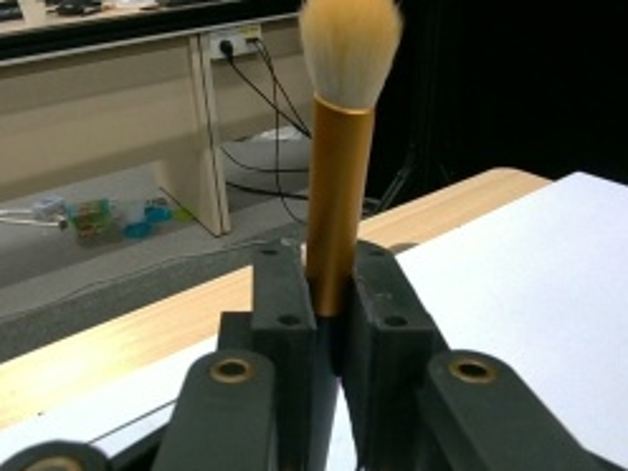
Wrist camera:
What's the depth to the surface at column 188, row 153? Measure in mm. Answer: 1631
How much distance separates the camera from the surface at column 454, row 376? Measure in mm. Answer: 71
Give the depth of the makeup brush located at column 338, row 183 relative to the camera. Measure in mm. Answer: 89
